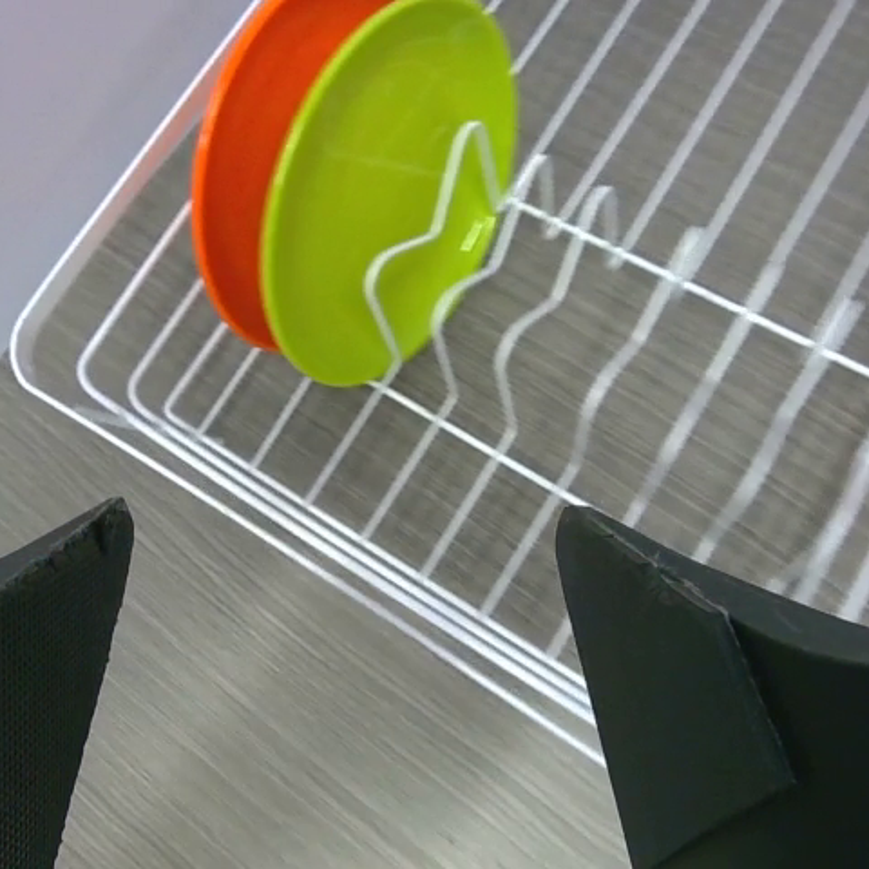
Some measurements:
<question>Distance from the jaw tips to the lime green plate at (424, 71) along the approach axis? A rough figure will do. Say it as you would aloud.</question>
<answer>One hundred eighty-seven millimetres</answer>
<question>Quick one: depth of the orange plate at (290, 37)? A rough figure will do. Say it as you would aloud.</question>
<answer>Two hundred thirty millimetres</answer>
<question>How far laterally do the gripper fingers have to travel to be aligned with the lime green plate at (424, 71)? A rough figure will do. Say it as you would aloud.</question>
<answer>Twenty-six millimetres to the right</answer>
<question>Relative to my gripper, is the orange plate at (290, 37) on the left or the right?</question>
<answer>Left</answer>
